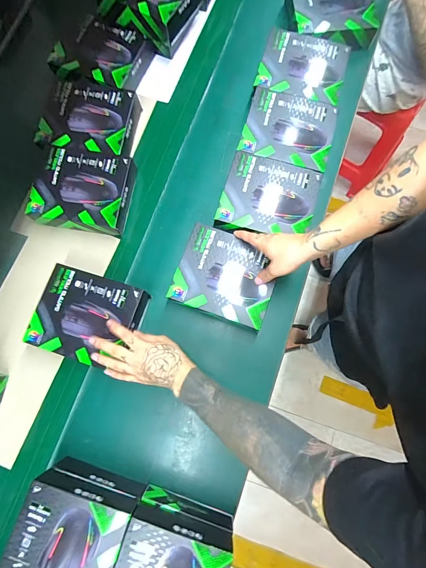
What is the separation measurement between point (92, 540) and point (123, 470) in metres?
0.125

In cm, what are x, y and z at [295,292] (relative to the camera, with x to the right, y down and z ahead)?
(16.2, 1.6, 60.4)

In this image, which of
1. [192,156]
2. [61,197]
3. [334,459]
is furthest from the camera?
[192,156]

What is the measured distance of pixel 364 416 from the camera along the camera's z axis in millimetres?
1219

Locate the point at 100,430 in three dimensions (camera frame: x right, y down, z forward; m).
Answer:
(-0.207, 0.270, 0.569)

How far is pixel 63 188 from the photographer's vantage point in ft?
2.058

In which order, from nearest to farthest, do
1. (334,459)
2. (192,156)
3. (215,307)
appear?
(334,459) → (215,307) → (192,156)

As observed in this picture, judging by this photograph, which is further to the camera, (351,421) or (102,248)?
(351,421)

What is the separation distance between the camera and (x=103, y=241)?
26.25 inches

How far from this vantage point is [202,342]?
0.621 meters

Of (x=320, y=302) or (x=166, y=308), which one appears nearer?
(x=166, y=308)

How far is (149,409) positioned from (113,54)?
2.442ft

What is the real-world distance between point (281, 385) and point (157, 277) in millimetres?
862

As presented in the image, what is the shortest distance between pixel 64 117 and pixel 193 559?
82.0 centimetres

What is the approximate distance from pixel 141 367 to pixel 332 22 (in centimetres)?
83.0

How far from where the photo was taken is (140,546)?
0.438 metres

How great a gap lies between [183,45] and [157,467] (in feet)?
3.070

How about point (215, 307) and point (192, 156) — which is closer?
point (215, 307)

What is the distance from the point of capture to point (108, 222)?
2.016ft

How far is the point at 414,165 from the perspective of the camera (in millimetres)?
366

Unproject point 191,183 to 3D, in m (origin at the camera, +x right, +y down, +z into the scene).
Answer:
(-0.046, -0.218, 0.681)

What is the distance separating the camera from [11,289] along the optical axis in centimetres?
66.0

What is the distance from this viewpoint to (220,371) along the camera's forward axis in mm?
597
